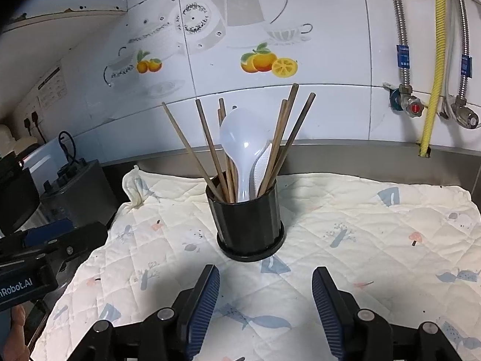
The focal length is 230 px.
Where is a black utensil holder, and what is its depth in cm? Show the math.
Location: (251, 232)
Opposite edges: (216, 226), (280, 214)
Apparent size = √((280 − 216)² + (226 − 214)²) = 65 px
Real size ≈ 9.6 cm
Distance from the camera = focal length × real size ÷ apparent size = 230 × 9.6 ÷ 65 = 34.0 cm
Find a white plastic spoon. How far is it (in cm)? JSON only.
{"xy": [245, 136], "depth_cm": 33.1}
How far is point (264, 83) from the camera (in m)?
0.364
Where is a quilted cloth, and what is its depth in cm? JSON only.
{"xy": [414, 252], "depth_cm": 30.6}
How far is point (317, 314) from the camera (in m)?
0.262
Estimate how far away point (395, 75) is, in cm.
30.7
